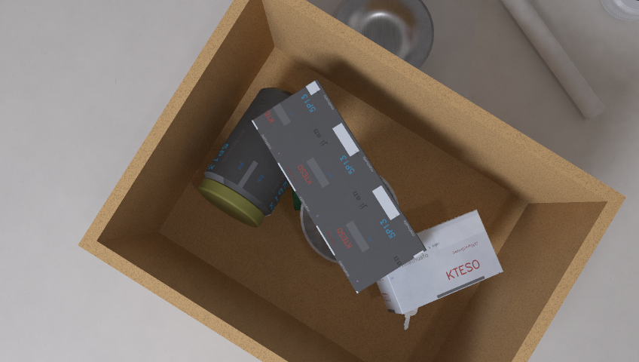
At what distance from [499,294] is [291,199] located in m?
0.272

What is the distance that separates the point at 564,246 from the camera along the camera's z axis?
60.0 cm

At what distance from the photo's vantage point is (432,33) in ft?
2.503

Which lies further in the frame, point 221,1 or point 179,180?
point 221,1

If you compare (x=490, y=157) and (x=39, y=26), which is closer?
(x=490, y=157)

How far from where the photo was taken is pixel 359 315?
779 millimetres

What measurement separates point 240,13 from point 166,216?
30.9cm

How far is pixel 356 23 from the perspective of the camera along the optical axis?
0.791 m

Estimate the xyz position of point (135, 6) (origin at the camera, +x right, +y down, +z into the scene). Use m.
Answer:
(-0.235, -0.223, 0.799)

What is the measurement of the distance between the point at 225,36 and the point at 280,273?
325 millimetres

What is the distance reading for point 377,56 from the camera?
57.4 centimetres

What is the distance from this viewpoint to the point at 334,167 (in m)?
0.587

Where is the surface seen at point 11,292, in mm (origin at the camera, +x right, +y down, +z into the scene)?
(-386, 140, 784)

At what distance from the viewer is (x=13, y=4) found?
799 mm

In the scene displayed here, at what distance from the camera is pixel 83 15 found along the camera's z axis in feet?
2.621

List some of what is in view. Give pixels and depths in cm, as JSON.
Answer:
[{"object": "box", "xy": [338, 186], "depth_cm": 58.5}]

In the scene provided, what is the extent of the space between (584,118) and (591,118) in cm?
2.0

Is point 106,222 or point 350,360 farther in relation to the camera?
point 350,360
